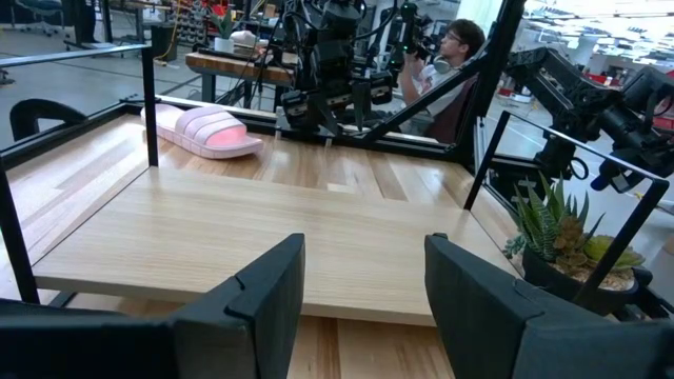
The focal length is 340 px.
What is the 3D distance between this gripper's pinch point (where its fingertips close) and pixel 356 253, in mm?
213

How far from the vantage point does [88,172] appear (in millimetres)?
458

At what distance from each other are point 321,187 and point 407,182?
0.17 m

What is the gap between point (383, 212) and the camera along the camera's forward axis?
1.329 feet

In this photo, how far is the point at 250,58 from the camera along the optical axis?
1.80m

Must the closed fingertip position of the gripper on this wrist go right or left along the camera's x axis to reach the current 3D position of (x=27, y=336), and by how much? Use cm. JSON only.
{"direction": "left", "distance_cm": 4.2}

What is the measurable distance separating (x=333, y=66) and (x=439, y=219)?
12.06 inches

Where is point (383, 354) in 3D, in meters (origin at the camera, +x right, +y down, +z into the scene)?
(0.036, 0.132, 0.277)

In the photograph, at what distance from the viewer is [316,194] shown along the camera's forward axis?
0.42 m

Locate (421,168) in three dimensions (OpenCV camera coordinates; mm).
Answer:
(172, -49, 709)

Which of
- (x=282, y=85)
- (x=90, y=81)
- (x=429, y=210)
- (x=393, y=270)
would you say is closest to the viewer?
(x=393, y=270)

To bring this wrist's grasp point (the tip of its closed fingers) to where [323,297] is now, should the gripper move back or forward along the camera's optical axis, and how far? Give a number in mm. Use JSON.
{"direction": "forward", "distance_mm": 149}

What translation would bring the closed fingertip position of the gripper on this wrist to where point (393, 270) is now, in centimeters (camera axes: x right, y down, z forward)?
(3.8, 5.0, 19.4)

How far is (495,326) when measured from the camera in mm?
64

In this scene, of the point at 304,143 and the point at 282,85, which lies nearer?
the point at 304,143

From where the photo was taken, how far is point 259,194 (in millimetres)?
391

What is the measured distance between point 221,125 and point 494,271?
56.7 cm

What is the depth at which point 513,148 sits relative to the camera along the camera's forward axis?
957 millimetres

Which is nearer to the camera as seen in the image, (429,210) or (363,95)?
(429,210)

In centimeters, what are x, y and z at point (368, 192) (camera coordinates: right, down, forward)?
(4.7, -0.1, 55.9)

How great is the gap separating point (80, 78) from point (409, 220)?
5064 millimetres

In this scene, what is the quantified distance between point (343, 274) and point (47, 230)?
30.4 centimetres

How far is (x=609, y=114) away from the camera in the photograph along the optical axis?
2.237 ft

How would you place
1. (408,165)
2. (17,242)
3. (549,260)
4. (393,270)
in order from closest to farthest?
(17,242), (393,270), (549,260), (408,165)

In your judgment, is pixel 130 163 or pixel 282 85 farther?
pixel 282 85

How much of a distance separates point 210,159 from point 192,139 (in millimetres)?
44

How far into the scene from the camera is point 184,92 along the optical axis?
441.6cm
